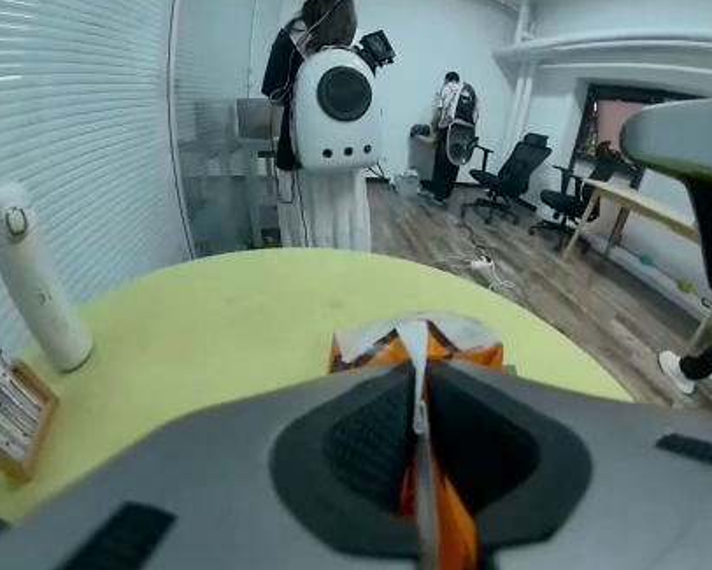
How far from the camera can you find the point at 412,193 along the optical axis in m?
2.87

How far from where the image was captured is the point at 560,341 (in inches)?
12.04

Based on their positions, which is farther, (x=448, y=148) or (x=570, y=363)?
(x=448, y=148)

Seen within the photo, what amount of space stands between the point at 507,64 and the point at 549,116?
988 mm

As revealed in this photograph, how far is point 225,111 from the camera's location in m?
1.20

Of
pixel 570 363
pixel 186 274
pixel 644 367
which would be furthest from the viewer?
pixel 644 367

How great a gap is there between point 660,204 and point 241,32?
3096mm

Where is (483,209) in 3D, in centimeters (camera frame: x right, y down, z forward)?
(140.7, -82.3, 261.7)

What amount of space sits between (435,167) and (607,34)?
2154 millimetres

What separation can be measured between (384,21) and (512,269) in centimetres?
291.8

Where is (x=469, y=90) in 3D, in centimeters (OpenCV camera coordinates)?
(105.4, -192.0, 198.2)

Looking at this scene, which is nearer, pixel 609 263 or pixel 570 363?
pixel 570 363

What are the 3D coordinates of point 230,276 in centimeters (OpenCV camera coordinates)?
(-20.0, -0.9, 42.0)

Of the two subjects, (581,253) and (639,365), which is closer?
(639,365)

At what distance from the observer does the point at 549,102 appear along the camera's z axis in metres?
2.02

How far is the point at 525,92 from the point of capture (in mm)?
2206

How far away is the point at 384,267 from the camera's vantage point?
457 millimetres

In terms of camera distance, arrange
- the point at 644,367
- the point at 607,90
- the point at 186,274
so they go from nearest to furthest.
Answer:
the point at 186,274 < the point at 644,367 < the point at 607,90

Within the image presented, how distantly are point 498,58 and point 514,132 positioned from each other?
1.03m

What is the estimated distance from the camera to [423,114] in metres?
2.68

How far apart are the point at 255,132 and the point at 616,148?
130.59 inches

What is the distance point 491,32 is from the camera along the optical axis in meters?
2.01

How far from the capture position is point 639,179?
4.849 feet
